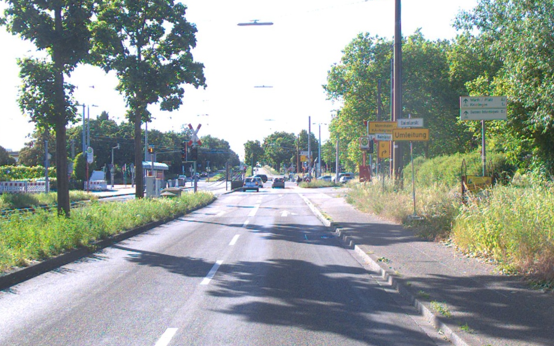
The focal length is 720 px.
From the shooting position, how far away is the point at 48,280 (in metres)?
11.0

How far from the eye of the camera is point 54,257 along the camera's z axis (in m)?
12.5

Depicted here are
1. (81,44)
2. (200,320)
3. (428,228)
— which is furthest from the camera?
(81,44)

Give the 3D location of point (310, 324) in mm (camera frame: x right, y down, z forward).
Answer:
(351, 1532, 7569)

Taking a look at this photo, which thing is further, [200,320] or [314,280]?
[314,280]

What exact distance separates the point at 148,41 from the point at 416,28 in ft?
181

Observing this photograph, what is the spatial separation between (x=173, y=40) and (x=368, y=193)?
9881mm

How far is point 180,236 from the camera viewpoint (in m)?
18.9

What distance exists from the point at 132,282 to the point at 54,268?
84.9 inches

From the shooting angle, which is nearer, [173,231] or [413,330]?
[413,330]

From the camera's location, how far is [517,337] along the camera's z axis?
653 cm

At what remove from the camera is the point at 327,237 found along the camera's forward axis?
18776mm

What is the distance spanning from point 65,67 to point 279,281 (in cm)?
1005

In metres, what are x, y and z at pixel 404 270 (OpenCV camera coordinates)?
(2.01, 1.48, 11.30)

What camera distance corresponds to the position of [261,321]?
778 cm

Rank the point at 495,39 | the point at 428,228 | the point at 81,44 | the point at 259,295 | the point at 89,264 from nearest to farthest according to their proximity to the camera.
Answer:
the point at 259,295
the point at 89,264
the point at 428,228
the point at 81,44
the point at 495,39

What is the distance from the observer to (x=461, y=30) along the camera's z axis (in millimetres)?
27089

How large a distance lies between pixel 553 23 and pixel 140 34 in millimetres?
15337

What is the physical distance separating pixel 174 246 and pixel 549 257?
881cm

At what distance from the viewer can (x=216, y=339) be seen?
23.3 feet

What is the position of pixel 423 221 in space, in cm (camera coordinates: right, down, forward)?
(359, 113, 1751)

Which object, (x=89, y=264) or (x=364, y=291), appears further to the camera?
(x=89, y=264)

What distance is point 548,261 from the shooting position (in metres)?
9.69
